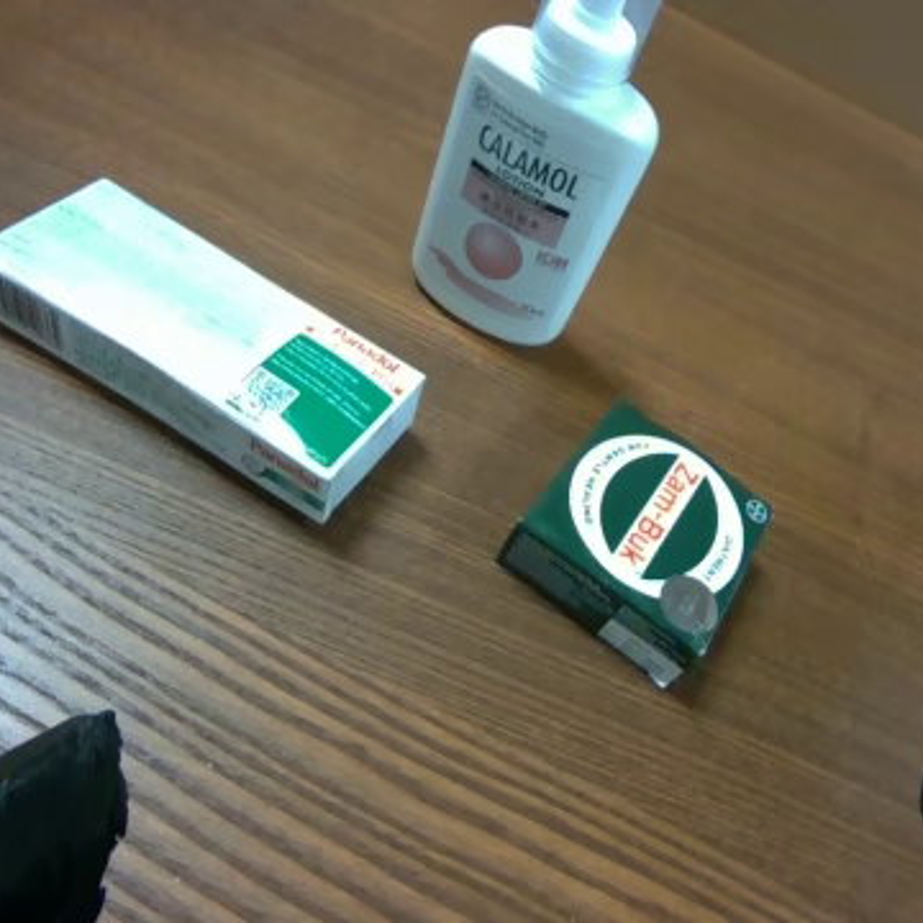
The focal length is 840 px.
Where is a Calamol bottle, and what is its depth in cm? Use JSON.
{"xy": [555, 126], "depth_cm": 23.9}
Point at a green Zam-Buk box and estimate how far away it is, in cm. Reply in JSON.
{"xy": [634, 542], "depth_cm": 24.0}
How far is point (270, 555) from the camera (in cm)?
22.8
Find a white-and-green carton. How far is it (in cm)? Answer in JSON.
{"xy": [98, 278], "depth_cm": 23.2}
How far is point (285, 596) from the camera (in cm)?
22.3
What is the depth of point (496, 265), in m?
0.28
